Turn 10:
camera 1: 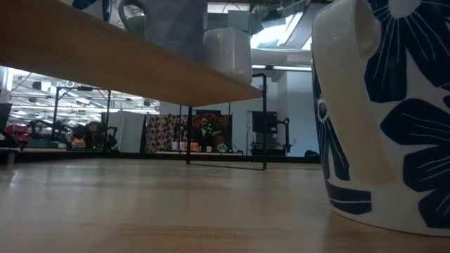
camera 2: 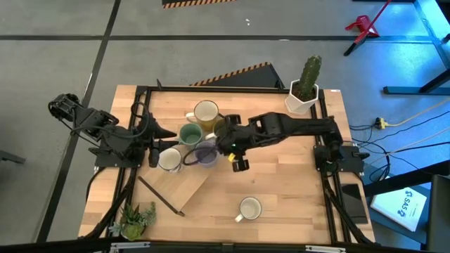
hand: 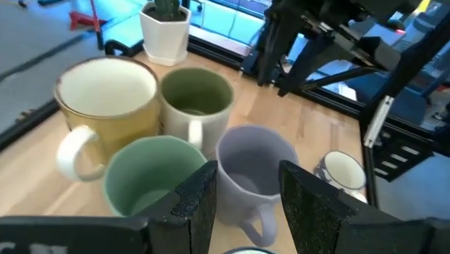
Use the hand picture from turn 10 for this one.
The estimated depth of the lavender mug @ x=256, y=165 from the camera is 0.302m.
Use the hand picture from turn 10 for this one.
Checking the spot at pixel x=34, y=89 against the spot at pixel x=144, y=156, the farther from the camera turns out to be the spot at pixel x=34, y=89.
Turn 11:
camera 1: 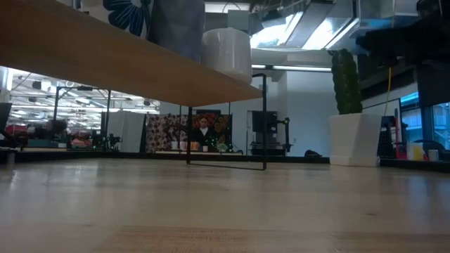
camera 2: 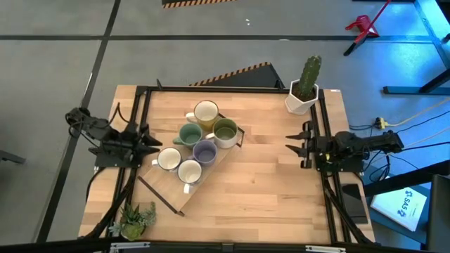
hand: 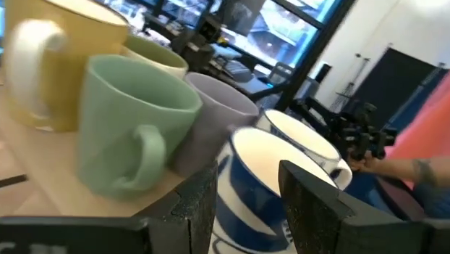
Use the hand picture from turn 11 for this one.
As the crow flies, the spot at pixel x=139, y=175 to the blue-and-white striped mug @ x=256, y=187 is 0.074m.
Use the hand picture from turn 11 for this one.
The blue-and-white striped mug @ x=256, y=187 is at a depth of 0.126m.
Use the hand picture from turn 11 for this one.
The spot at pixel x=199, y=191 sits 0.072m from the camera.
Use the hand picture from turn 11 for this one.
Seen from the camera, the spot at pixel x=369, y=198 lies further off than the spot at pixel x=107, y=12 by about 1.295m.
